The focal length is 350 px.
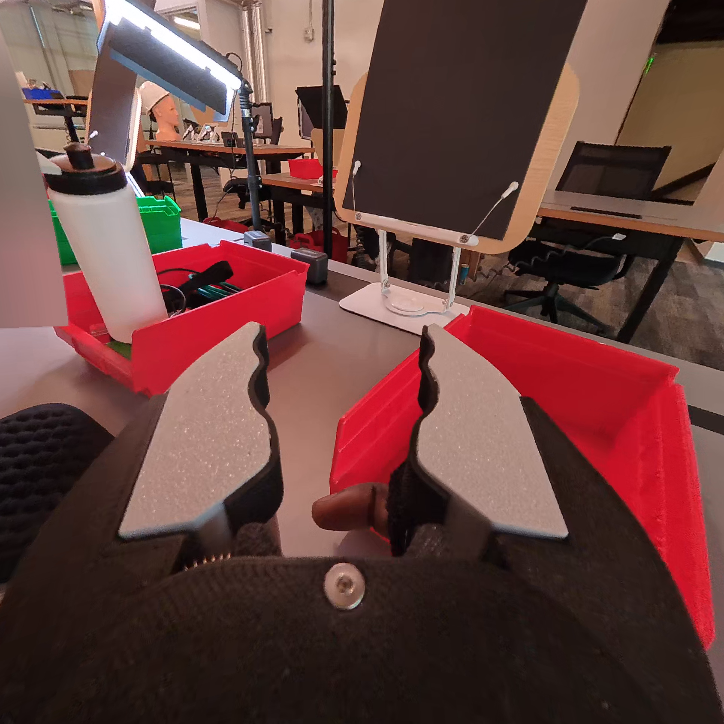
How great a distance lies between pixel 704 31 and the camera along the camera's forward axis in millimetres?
4678

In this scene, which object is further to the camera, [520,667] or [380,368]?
[380,368]

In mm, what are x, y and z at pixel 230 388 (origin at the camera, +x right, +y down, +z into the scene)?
(-36, 7, 91)

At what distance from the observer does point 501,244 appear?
0.499m

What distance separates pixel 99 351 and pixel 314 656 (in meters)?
0.457

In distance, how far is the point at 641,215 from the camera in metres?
1.476

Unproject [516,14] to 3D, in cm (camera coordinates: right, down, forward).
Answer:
(19.3, -44.2, 43.1)

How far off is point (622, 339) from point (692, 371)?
1.554 meters

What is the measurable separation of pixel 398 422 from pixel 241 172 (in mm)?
4642

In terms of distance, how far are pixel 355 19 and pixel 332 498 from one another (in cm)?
587.1

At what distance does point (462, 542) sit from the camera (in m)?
0.069

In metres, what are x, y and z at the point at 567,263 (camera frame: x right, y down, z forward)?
(1.042, -0.509, 1.808)

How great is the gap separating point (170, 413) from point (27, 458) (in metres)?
0.342

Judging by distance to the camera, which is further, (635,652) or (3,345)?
(3,345)

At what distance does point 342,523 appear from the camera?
0.539 feet

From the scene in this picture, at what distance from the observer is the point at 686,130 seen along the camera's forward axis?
16.411 ft

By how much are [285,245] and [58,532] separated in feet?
10.063

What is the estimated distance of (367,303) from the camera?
2.184 feet

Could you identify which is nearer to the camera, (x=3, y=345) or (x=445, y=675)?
(x=445, y=675)

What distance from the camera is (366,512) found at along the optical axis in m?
0.150

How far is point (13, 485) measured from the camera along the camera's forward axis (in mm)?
276
